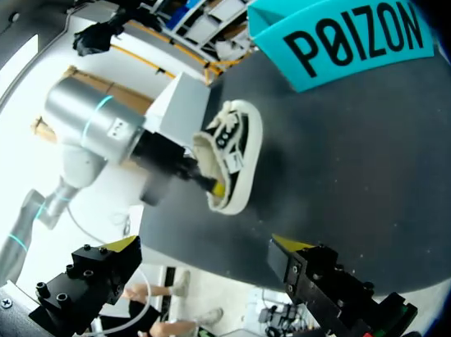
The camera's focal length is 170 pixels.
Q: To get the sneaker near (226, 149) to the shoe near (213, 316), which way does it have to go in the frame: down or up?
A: down
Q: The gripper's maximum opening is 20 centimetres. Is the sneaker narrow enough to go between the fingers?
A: Yep.
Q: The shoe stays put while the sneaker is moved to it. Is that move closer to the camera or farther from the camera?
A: farther
